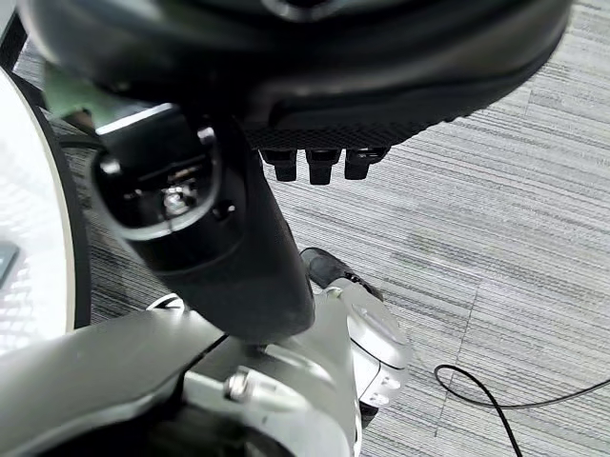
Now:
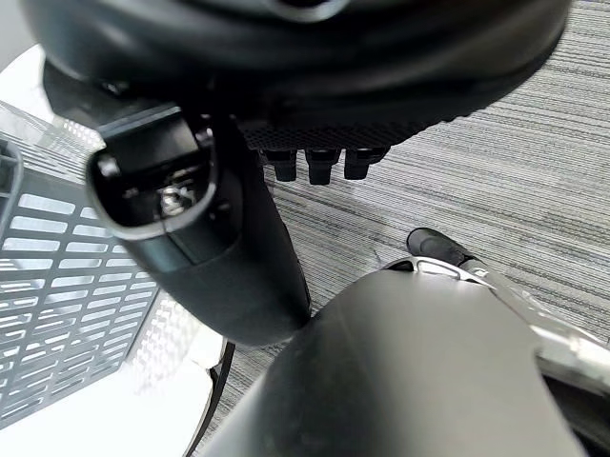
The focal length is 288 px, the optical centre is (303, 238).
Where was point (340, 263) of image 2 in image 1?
hidden
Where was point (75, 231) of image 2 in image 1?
out of view
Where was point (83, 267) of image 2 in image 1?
out of view
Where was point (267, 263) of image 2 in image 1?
on the gripper
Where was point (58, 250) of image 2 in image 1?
out of view
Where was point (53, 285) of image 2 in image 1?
out of view
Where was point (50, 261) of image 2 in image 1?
out of view
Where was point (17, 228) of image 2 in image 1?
out of view
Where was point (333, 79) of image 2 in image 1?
on the gripper
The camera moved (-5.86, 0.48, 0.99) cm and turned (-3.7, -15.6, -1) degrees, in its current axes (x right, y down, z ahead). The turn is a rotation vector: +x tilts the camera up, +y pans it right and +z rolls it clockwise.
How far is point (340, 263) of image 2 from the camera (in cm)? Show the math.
Match in image 1: hidden, so can't triangulate
Depth ≈ 70.6 cm
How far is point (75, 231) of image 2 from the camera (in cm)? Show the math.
Match in image 1: out of view, so can't triangulate
Depth ≈ 23.3 cm
